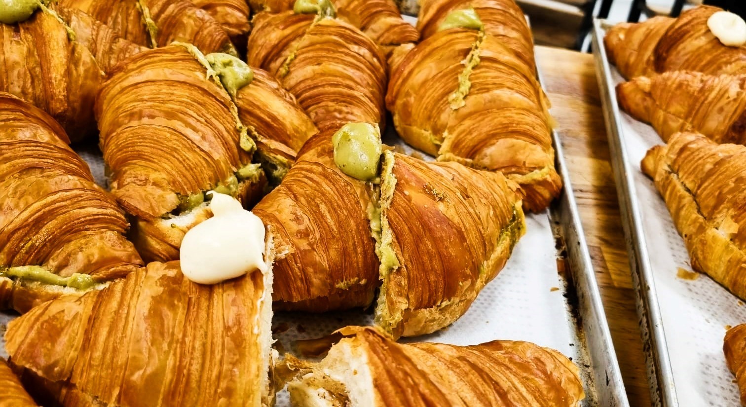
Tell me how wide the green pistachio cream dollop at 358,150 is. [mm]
approximately 21 mm
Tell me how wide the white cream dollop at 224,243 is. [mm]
approximately 33 mm
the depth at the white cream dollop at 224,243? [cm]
approximately 28.1 cm
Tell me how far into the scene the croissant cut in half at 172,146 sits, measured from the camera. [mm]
approximately 371 mm
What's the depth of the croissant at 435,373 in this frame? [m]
approximately 0.283 m
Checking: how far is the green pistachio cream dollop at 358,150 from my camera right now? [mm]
approximately 353 mm
